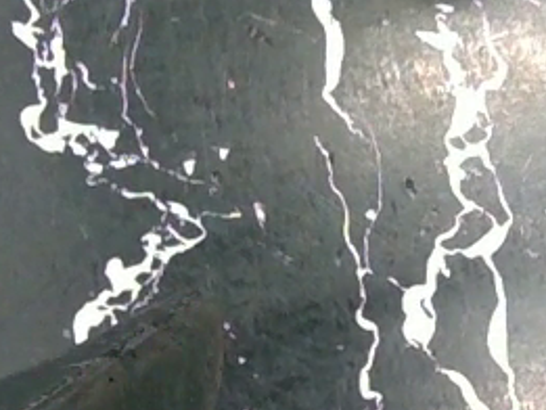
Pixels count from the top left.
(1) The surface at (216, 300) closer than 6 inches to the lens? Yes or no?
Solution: No.
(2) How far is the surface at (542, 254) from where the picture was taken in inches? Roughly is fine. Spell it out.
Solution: Twelve inches.
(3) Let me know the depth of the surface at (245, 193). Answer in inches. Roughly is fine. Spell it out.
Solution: Twelve inches.
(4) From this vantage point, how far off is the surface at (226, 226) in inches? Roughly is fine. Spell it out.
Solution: Twelve inches.
